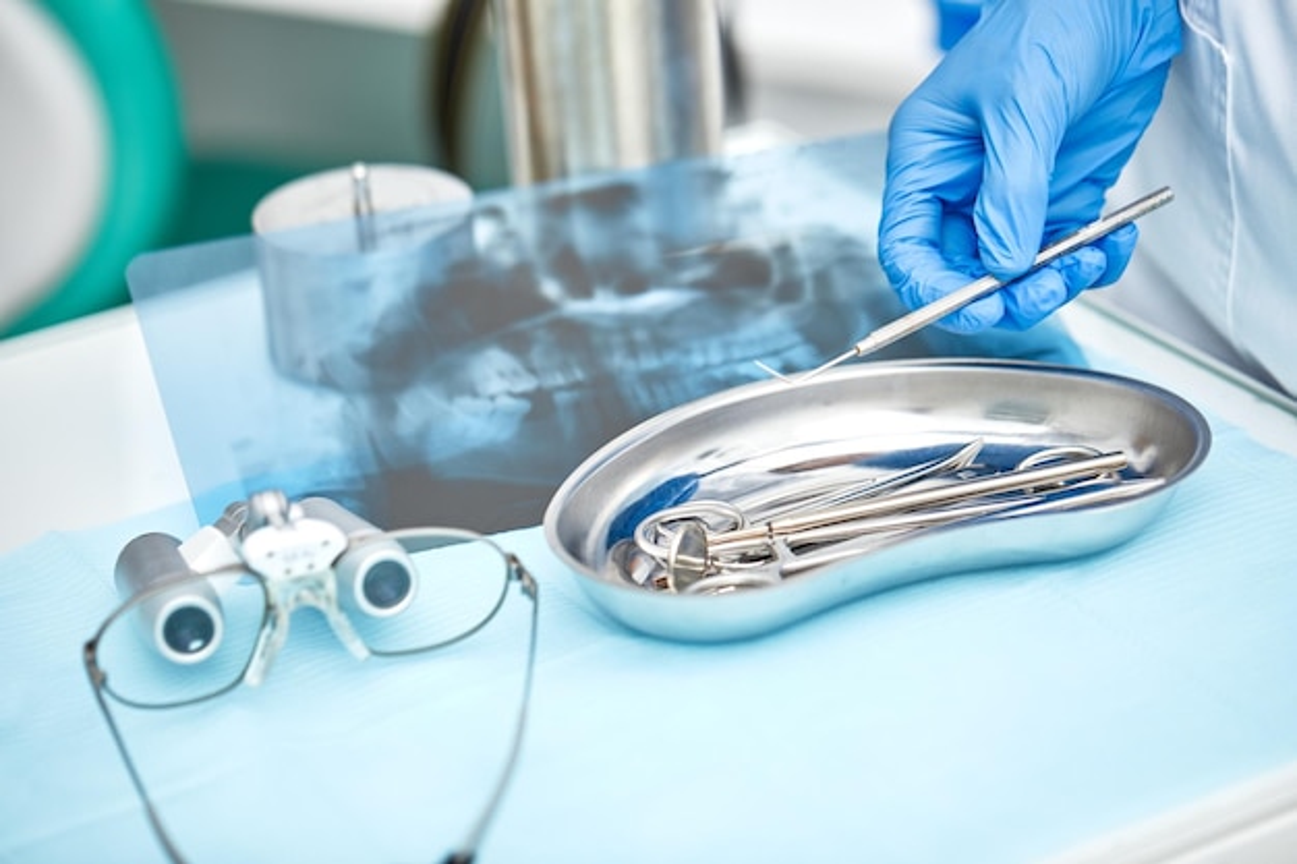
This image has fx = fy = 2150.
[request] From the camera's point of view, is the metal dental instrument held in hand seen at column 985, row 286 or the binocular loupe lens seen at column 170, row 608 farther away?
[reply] The metal dental instrument held in hand is deeper.
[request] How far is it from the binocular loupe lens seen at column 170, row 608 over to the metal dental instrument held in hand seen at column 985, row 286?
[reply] About 26.7 cm.
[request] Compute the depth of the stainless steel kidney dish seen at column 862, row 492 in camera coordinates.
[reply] Its depth is about 63.2 cm.
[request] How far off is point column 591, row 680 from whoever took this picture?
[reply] Somewhere near 58.6 cm.
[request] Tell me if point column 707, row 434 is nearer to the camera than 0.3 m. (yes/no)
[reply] no
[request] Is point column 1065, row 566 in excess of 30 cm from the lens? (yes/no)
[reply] yes
